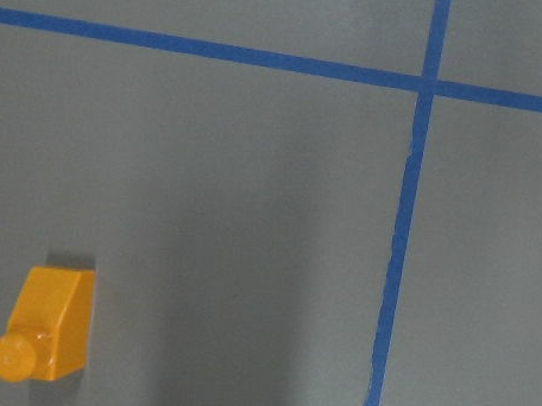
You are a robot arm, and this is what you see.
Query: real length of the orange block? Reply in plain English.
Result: around 0.066 m
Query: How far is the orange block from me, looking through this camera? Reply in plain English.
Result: About 0.315 m.
